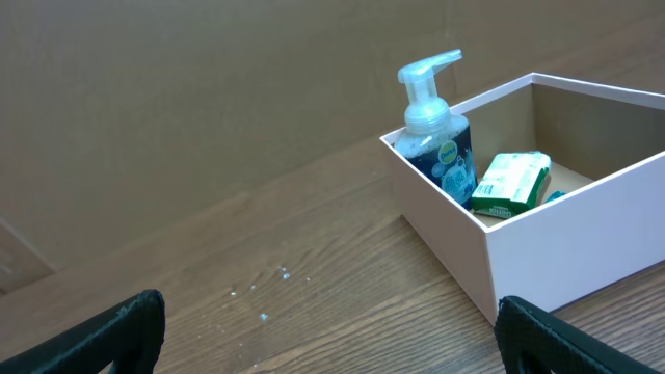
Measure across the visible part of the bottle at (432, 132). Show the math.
Actual size ~ 6.7 cm
Edges: (399, 137), (468, 128)
Size in pixels = sqrt((468 - 399)**2 + (137 - 128)**2) = 70 px
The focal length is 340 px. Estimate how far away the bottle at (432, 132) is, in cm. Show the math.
Depth = focal length * actual size / size in pixels = 340 * 6.7 / 70 = 32.5 cm
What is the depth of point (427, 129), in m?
0.31
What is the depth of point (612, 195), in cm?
20.6
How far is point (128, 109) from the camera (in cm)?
51.3
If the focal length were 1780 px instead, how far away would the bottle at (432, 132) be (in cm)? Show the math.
Depth = focal length * actual size / size in pixels = 1780 * 6.7 / 70 = 170.4 cm
